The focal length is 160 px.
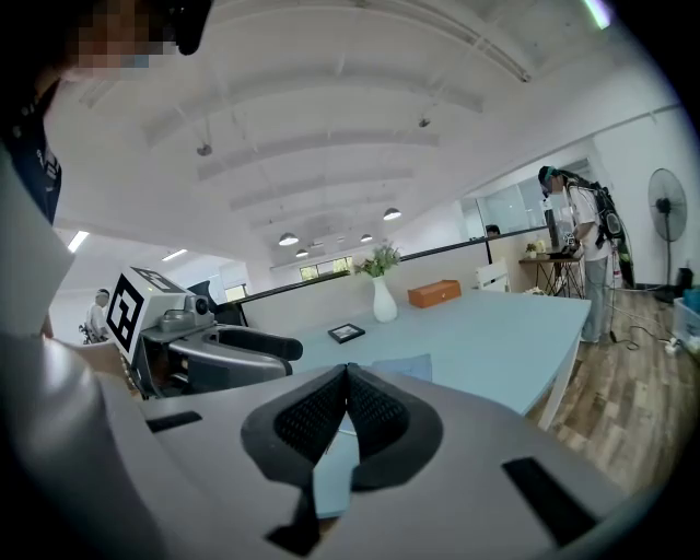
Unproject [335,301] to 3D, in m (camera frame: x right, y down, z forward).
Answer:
(-0.078, 0.098, 0.894)

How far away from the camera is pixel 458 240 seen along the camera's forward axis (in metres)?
3.772

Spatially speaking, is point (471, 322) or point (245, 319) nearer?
point (471, 322)

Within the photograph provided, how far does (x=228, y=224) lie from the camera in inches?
140.43

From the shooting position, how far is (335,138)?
8.616ft

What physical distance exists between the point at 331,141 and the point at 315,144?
1.095ft

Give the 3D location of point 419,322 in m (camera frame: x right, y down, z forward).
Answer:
(0.274, 0.152, 0.610)

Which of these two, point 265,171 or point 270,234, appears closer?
point 265,171

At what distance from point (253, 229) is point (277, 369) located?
5491 millimetres

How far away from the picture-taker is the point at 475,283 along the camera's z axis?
41.47 inches

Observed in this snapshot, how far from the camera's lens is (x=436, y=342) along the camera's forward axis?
43.1 cm

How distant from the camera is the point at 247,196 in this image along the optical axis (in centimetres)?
338.6

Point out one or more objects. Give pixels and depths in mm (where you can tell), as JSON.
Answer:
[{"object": "book", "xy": [411, 370], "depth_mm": 326}, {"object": "fan", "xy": [668, 218]}, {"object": "person", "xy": [591, 257]}, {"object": "vase", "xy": [383, 298], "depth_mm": 696}]

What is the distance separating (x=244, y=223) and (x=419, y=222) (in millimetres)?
5287

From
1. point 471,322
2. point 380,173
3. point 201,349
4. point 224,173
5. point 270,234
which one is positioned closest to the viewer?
point 201,349

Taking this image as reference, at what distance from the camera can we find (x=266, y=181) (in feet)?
10.530

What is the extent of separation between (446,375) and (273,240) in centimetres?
584.7

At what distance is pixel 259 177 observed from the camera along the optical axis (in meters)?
3.047
